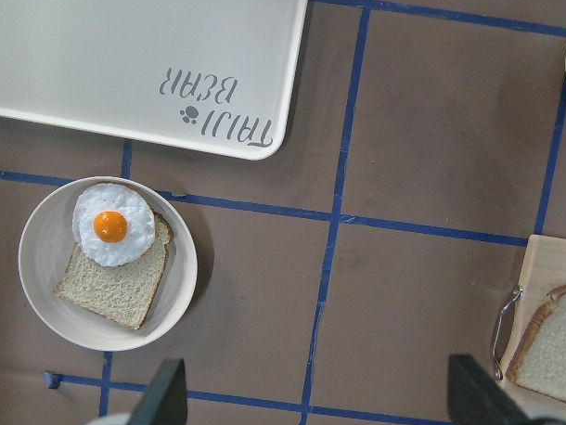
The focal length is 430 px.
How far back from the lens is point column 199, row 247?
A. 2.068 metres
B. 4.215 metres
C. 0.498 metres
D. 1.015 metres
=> C. 0.498 metres
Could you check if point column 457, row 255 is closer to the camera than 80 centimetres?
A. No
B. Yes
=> B. Yes
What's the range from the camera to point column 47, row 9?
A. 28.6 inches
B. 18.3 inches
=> B. 18.3 inches
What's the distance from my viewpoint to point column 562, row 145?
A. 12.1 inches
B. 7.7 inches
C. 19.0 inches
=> C. 19.0 inches
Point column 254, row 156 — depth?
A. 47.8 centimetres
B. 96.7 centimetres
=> A. 47.8 centimetres
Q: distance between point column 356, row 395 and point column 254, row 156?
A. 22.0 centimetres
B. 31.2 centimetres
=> B. 31.2 centimetres
